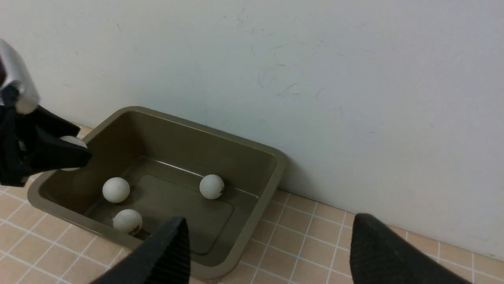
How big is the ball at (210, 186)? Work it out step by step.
Actual size ≈ 3.9 cm
Edges: (199, 186), (224, 186)
Size in pixels = 224 - 199 = 25 px
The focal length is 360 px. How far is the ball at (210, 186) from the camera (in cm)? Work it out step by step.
Distance = focal length · actual size / size in pixels = 360 · 3.9 / 25 = 56.2 cm
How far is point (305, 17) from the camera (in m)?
0.408
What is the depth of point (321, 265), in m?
0.513
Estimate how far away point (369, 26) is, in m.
0.389
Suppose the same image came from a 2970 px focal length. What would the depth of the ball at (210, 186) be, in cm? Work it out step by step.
Distance = focal length · actual size / size in pixels = 2970 · 3.9 / 25 = 463.3 cm
